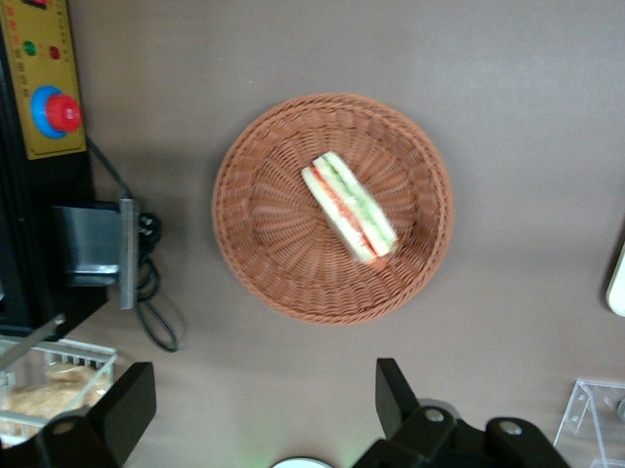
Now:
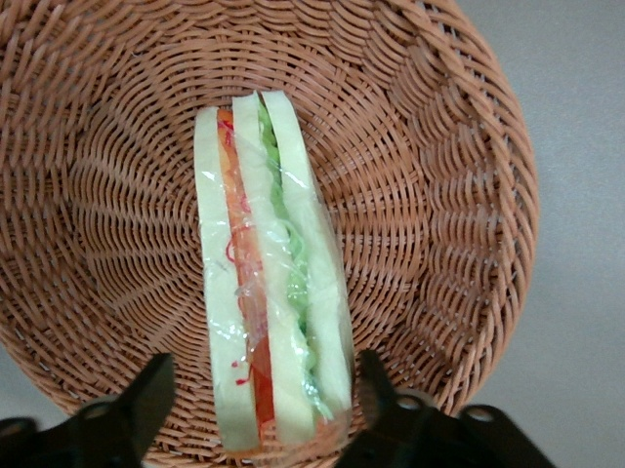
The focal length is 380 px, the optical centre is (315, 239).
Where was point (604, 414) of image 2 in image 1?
[526, 228]
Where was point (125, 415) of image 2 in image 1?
on the gripper
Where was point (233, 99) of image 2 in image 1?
[312, 161]
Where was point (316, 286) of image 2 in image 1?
[372, 212]
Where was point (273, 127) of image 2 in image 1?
[333, 166]
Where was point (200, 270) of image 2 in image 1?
[320, 236]
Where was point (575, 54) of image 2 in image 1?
[436, 86]
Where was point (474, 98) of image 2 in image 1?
[399, 129]
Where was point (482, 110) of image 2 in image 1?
[403, 132]
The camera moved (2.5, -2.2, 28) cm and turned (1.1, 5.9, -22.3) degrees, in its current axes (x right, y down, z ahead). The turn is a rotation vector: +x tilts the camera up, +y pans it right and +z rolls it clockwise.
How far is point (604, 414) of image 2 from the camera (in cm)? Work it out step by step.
In image 1: (526, 228)
Lens distortion: small
Without the rotation = (526, 228) rotated by (-1.1, -5.9, 22.3) degrees = (466, 305)
Disparity in x = 466 − 604 = -138 px
Pixels from centre = 466 − 315 = 151 px
Depth = (focal length × move right − pixels from centre × move ahead) / disparity = (380 × 2.5 − 151 × 28) / (-138) = (950 − 4228) / (-138) = -3278 / (-138) = 23.8 cm
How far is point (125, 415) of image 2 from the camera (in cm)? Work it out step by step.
In image 1: it moves with the camera, so can't triangulate
Depth by eye ≈ 11.2 cm
